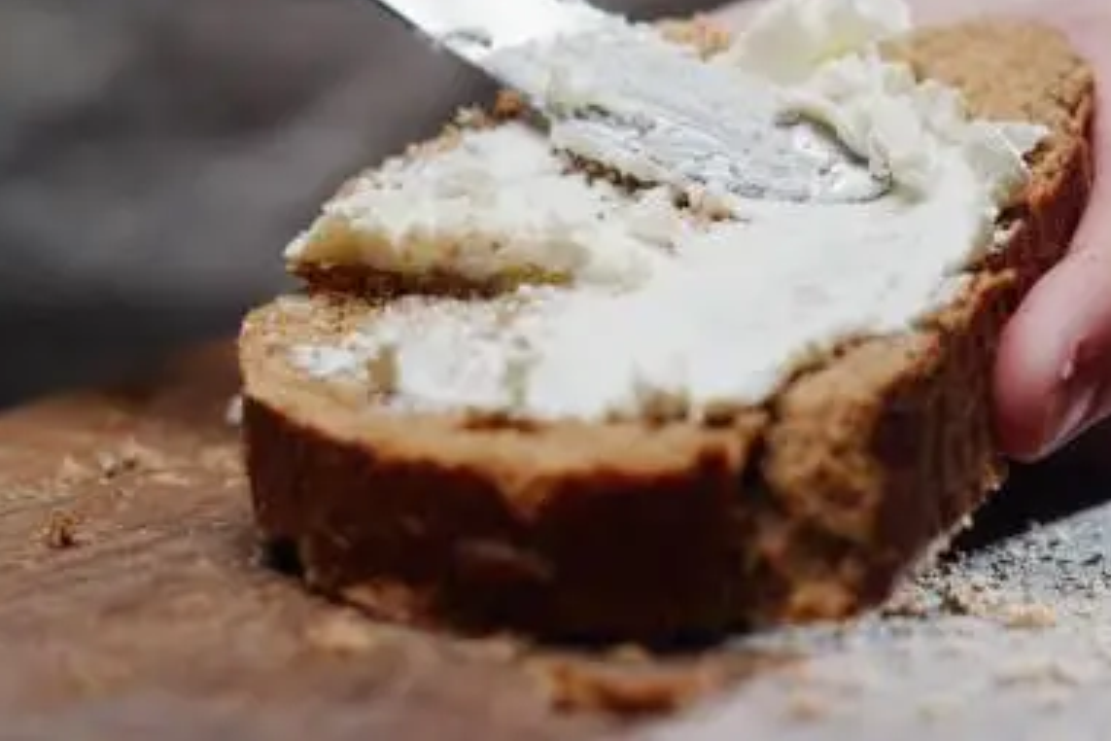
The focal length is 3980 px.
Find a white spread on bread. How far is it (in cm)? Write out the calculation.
Pixel: (663, 255)
Edges: (354, 336), (1042, 132)
Apparent size = √((1042 - 354)² + (336 - 132)²) = 718 px
Actual size ≈ 9.2 cm
Distance = focal length × actual size / apparent size = 3980 × 9.2 / 718 = 51.0 cm
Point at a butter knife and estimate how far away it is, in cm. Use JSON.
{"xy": [575, 59], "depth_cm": 55.9}
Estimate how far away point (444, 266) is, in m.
0.515
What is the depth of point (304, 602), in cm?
47.9
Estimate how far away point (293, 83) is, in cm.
75.3
